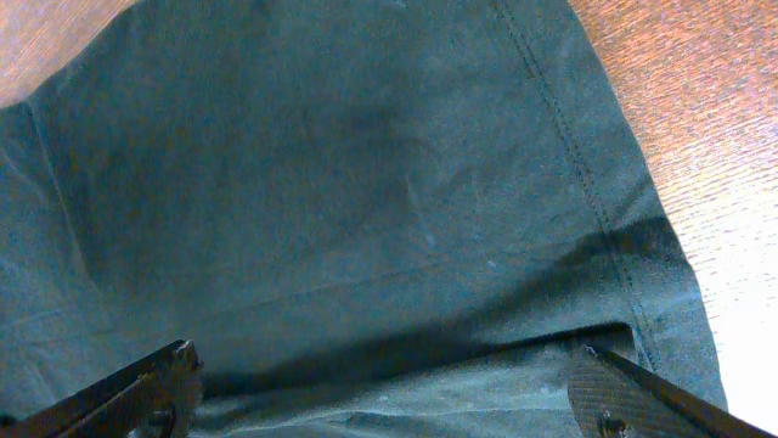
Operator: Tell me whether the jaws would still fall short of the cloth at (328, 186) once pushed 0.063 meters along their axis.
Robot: Yes
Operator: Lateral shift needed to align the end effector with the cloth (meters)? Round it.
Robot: 0.03 meters left
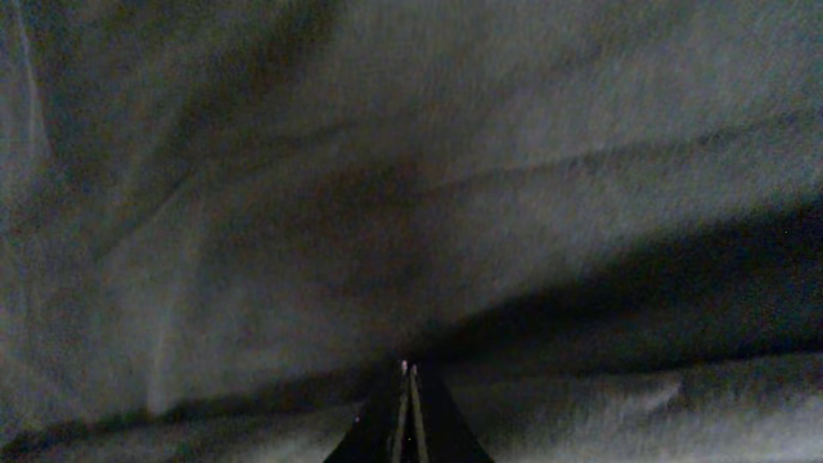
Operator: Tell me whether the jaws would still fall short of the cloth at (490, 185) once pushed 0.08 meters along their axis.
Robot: No
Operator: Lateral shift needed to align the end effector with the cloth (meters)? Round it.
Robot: 0.02 meters right
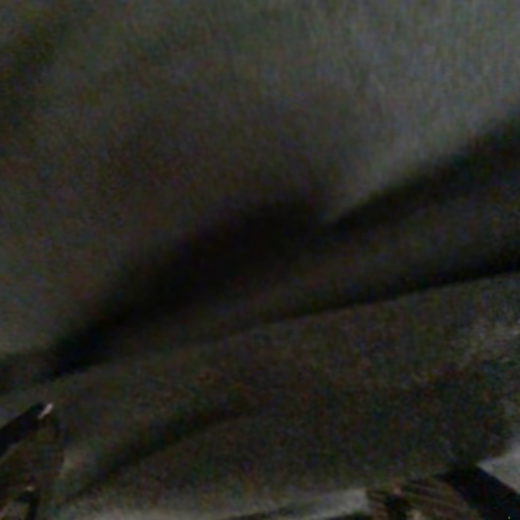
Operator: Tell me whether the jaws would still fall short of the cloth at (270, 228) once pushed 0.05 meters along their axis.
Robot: No
